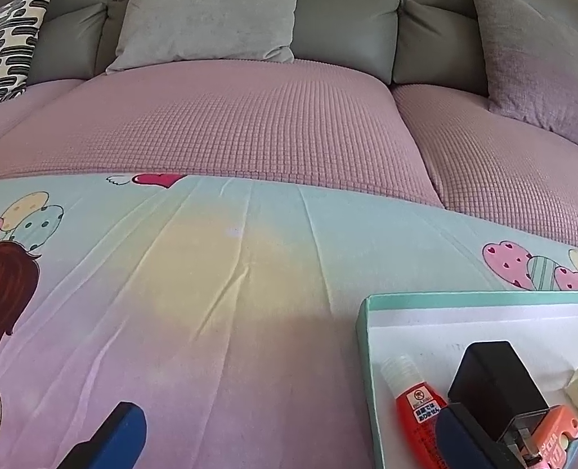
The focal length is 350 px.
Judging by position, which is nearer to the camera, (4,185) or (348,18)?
(4,185)

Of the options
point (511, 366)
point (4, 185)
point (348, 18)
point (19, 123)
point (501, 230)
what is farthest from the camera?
point (348, 18)

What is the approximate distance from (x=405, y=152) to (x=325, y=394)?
350mm

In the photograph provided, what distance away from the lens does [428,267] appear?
0.804ft

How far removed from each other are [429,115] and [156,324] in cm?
58.6

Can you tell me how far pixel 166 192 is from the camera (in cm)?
29.8

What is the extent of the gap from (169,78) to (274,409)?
1.900 ft

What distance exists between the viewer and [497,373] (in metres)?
0.133

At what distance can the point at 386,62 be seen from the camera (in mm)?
761

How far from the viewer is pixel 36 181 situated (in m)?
0.328

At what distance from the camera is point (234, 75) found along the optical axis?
55.6 centimetres

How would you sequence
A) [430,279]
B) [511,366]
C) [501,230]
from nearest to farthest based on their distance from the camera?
[511,366] < [430,279] < [501,230]

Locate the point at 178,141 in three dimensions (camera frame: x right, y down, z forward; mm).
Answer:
(-128, -113, 384)

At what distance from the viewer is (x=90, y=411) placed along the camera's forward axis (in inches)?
5.94

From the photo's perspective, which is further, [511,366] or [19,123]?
[19,123]

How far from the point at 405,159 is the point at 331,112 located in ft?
0.413

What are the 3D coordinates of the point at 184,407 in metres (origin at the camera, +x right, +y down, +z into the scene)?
(-0.056, 0.089, 0.160)

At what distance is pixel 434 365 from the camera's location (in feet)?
0.601

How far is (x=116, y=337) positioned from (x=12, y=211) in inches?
8.81

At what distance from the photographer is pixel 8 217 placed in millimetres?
270

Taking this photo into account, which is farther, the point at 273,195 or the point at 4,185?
the point at 4,185

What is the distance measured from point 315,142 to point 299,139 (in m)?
0.019

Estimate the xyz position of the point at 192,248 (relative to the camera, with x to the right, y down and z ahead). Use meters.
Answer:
(-0.069, 0.009, 0.243)
